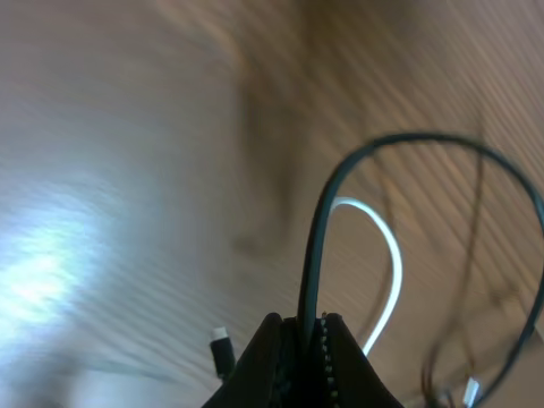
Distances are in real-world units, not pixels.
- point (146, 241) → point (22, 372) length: 4.2 inches
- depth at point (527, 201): 11.7 inches
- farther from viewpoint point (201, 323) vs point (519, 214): point (519, 214)
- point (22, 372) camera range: 9.1 inches
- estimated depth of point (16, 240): 8.5 inches
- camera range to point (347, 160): 9.8 inches
